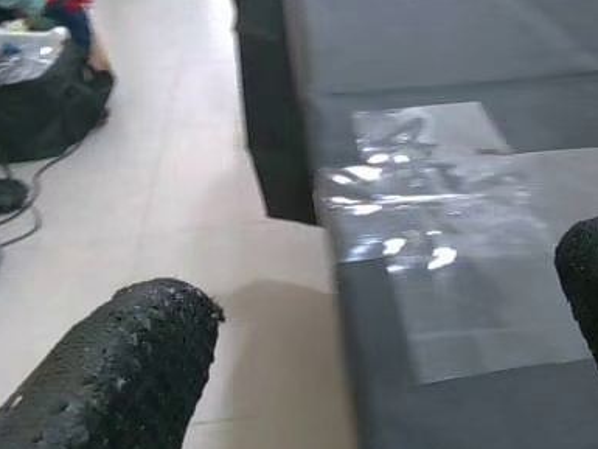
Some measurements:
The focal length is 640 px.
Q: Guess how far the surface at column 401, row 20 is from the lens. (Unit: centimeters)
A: 37.6 cm.
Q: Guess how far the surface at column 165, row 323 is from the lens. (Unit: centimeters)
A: 8.9 cm.
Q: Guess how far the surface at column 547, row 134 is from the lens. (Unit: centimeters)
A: 24.7 cm.
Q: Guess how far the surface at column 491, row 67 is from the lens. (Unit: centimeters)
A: 30.9 cm.
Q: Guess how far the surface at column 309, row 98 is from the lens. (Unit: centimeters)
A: 29.9 cm.
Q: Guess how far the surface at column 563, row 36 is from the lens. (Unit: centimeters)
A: 33.7 cm.
